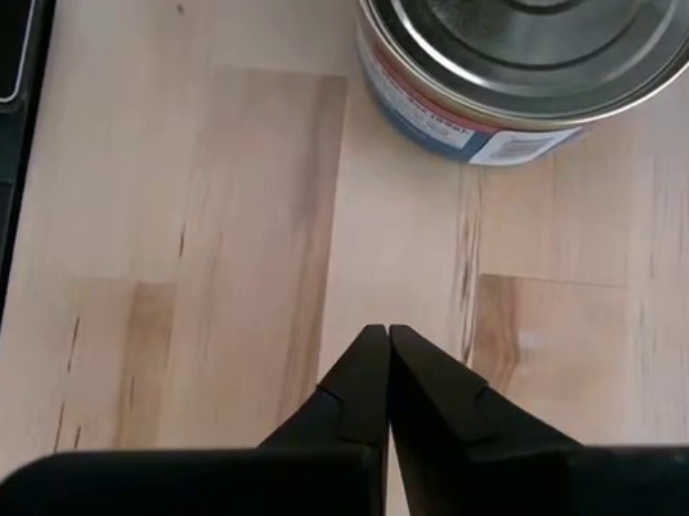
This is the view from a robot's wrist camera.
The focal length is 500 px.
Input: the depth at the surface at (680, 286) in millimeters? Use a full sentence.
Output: The surface at (680, 286) lies at roughly 145 mm from the camera.
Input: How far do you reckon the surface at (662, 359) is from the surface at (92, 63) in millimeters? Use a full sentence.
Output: The surface at (662, 359) and the surface at (92, 63) sit about 193 mm from each other.
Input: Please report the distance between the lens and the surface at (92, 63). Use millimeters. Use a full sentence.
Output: The distance from the camera to the surface at (92, 63) is 153 mm.
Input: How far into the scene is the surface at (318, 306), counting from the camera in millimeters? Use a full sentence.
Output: In this image, the depth of the surface at (318, 306) is roughly 144 mm.
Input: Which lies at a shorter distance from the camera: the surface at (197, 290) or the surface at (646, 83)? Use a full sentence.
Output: Between the surface at (197, 290) and the surface at (646, 83), the lens is nearest to the surface at (646, 83).
